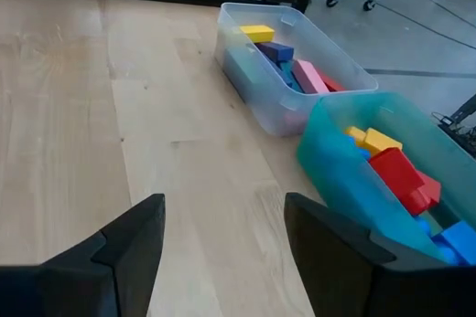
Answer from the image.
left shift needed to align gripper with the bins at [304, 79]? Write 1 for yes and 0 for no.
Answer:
0
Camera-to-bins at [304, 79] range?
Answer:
approx. 345 millimetres
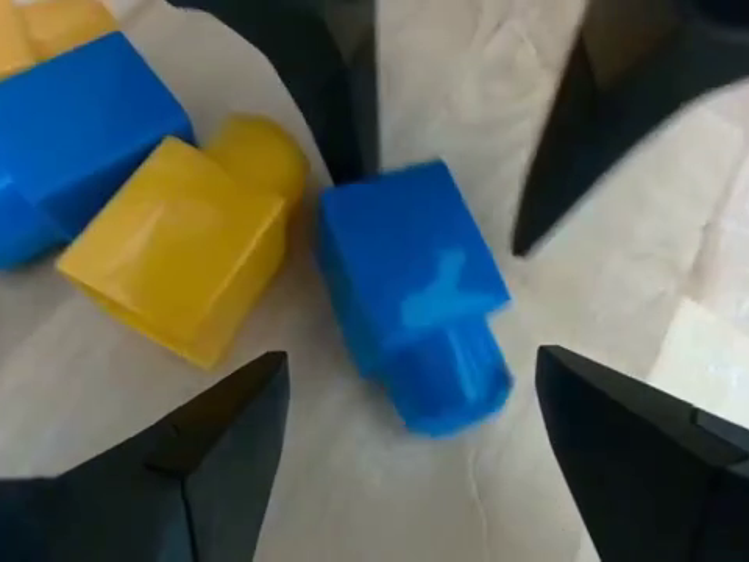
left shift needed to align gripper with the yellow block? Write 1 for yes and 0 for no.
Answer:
1
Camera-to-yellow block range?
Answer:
approx. 102 millimetres
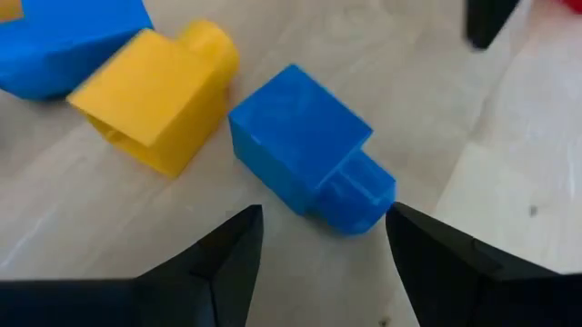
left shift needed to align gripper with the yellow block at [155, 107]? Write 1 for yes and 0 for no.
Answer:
1
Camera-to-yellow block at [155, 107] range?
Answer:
approx. 91 millimetres
